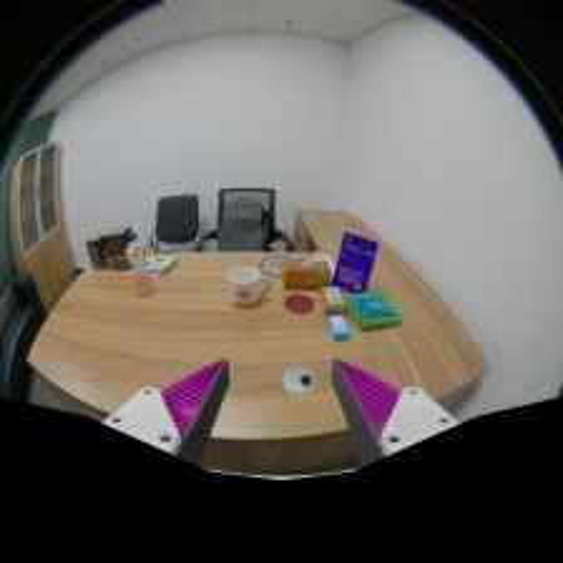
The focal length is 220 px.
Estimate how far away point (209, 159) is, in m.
1.618
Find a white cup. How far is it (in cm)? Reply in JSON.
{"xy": [245, 290], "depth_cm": 59.2}
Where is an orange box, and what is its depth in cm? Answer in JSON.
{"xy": [297, 275], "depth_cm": 69.2}
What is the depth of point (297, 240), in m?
1.548
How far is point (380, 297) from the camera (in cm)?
66.6
